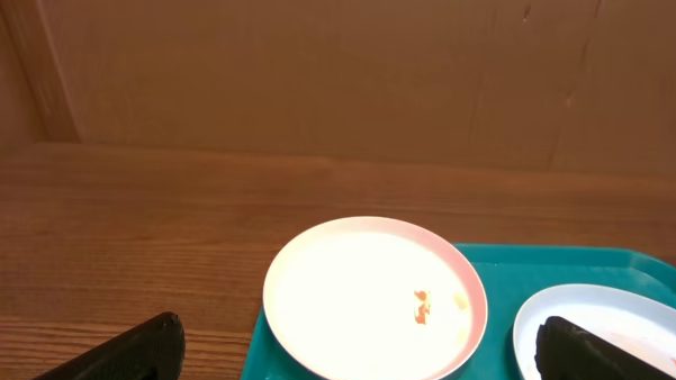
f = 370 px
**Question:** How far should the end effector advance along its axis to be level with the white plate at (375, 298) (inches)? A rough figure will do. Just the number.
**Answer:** 7

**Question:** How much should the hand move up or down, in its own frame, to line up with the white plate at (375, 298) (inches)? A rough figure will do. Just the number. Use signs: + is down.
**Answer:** 6

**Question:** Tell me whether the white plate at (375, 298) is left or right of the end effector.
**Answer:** right

